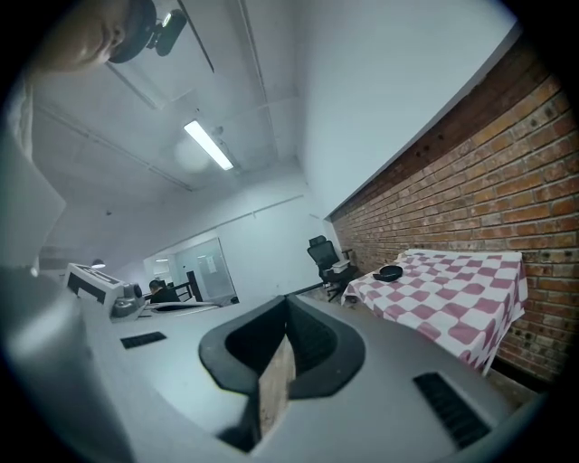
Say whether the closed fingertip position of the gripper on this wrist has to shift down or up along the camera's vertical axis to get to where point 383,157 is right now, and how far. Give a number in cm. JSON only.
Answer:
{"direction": "up", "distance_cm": 53.5}

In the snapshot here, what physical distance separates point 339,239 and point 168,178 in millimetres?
3946

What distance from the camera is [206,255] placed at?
328.4 centimetres

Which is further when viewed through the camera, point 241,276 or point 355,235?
point 241,276

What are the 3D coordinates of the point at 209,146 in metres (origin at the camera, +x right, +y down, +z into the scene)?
(-1.200, -1.237, 1.686)

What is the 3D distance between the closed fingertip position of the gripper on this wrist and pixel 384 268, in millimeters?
930

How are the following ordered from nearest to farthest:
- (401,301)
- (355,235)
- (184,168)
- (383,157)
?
(401,301) < (383,157) < (355,235) < (184,168)

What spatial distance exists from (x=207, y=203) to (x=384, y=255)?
3.788 metres

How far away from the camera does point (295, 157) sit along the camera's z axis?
10.374ft

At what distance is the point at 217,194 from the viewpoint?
10.449ft

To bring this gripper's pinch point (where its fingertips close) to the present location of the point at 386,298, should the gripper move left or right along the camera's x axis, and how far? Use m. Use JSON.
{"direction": "right", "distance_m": 0.445}

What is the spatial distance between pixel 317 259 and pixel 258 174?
240.9 centimetres

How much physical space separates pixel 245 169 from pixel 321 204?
6.629 feet

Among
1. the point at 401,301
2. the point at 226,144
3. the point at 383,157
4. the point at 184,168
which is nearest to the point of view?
the point at 401,301

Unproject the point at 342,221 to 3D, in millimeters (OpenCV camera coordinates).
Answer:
(898, -148, 2248)

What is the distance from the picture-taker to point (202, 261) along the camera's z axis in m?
3.281

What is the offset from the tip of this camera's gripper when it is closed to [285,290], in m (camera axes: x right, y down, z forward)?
(-0.094, 1.322, 2.816)

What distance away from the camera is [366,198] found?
1.333 m

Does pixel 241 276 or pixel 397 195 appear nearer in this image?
pixel 397 195

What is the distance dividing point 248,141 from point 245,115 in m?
0.604

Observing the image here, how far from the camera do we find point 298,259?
9.726 ft

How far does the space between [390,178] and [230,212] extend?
3.162 metres

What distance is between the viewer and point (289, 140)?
252.6 cm

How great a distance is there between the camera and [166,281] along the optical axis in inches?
133.26

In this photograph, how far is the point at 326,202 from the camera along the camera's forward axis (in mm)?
2292

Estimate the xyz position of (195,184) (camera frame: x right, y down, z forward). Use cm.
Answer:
(-239.2, -116.5, 298.9)

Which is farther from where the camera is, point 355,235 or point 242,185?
point 242,185
